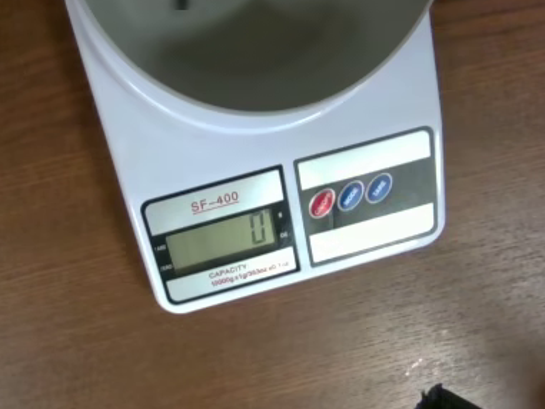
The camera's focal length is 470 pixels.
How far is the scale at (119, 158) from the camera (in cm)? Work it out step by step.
True span: about 15.6 cm
Opposite edges: (110, 150), (443, 136)
Span in the image = sqrt((443 - 110)^2 + (150 - 136)^2) = 333 px
Depth = focal length * true span / span in the image = 470 * 15.6 / 333 = 22.0 cm
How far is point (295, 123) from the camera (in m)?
0.210
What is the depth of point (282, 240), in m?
0.229
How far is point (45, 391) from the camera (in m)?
0.255
